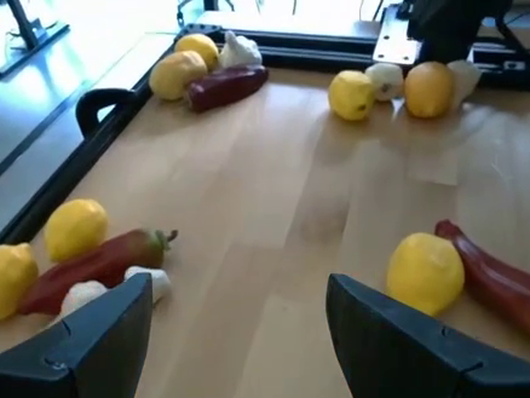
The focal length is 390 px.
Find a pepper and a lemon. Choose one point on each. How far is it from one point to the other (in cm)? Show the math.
Pepper: at (510, 290), depth: about 27.2 cm
Lemon: at (426, 276), depth: about 27.4 cm
Gap in the image plane: about 5.9 cm
Depth gap = 27.4 - 27.2 = 0.2 cm
Straight-line distance = sqrt(gap in the image plane^2 + depth gap^2) = sqrt(5.9^2 + 0.2^2) = 5.9 cm
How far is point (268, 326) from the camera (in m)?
0.306
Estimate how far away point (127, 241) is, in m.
0.336
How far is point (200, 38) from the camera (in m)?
0.540
